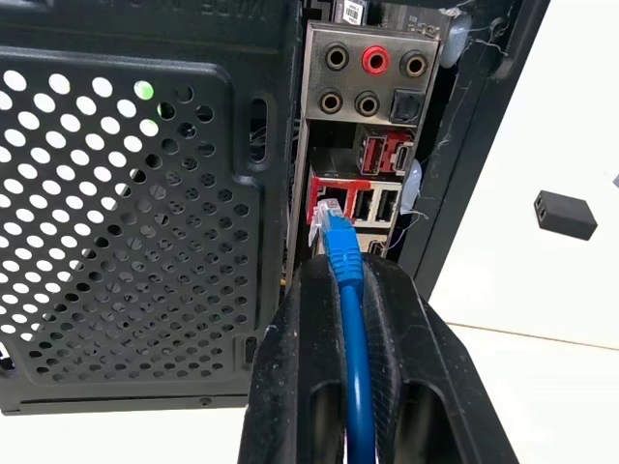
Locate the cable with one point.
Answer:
(345, 291)

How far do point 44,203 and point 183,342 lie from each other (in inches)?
3.09

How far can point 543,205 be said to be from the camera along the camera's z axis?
35.7 cm

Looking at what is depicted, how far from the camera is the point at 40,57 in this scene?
97 millimetres

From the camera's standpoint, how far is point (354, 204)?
137 mm

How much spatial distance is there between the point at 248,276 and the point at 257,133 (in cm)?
5.6

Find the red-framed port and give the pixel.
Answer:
(333, 192)

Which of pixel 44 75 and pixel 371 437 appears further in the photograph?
pixel 44 75

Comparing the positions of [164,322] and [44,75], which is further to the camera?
[164,322]

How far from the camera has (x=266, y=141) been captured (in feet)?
0.392

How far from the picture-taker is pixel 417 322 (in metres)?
0.067

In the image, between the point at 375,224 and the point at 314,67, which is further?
the point at 375,224

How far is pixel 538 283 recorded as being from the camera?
29.1cm

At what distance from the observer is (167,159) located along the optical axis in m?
0.117

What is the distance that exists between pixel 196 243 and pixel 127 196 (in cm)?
2.8

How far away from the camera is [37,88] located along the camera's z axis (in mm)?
101

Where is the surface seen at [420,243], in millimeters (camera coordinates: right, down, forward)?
(45, 4, 150)

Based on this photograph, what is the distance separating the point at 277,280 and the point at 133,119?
78mm

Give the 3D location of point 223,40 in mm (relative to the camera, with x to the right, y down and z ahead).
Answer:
(-22, -51, 101)
